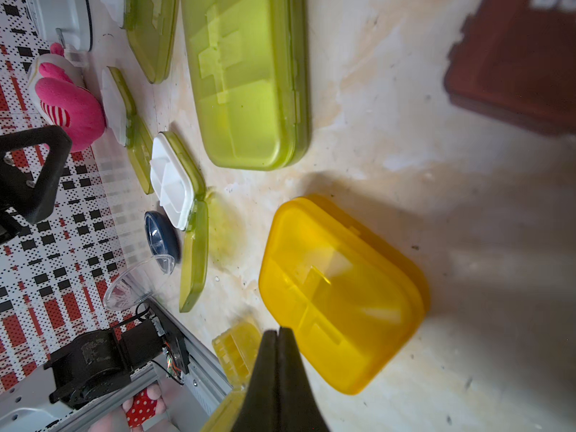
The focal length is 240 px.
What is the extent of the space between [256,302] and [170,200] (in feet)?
0.38

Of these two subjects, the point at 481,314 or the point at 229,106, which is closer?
the point at 481,314

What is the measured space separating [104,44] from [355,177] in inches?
15.01

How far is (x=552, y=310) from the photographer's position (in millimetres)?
73

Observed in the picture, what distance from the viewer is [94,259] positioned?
61.8cm

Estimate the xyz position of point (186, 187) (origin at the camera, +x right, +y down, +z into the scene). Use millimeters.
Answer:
(-83, -22, 193)

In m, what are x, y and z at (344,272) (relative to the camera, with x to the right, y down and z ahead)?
(0.022, 0.020, 0.096)

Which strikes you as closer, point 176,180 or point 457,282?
point 457,282

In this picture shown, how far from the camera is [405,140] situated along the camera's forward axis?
0.09 metres

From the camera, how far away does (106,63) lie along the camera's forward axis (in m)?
0.31

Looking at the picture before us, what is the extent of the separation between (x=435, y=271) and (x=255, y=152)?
85 millimetres

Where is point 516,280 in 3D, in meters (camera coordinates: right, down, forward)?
(0.068, 0.018, 0.077)

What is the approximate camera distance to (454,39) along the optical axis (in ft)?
0.23

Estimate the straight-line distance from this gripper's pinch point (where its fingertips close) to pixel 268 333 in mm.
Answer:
7

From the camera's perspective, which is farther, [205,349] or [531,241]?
[205,349]

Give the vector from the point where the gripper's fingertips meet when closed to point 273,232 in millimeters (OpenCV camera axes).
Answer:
(-3, -41, 27)

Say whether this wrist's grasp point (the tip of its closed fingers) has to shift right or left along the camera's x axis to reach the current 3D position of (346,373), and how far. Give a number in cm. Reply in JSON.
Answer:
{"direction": "right", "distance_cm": 3.0}

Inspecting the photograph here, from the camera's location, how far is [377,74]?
0.09 meters

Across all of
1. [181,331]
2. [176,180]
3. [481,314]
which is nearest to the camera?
[481,314]

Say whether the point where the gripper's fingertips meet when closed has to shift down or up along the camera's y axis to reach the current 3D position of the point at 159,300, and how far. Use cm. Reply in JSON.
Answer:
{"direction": "down", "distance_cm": 9.5}

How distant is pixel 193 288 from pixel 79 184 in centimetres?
65.1

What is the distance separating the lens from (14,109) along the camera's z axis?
1.680 feet

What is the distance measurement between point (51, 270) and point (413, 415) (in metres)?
0.78

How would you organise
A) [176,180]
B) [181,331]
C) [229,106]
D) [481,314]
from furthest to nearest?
[181,331], [176,180], [229,106], [481,314]

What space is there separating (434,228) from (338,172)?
0.137 feet

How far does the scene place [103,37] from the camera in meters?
0.29

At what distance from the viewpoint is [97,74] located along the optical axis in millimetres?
358
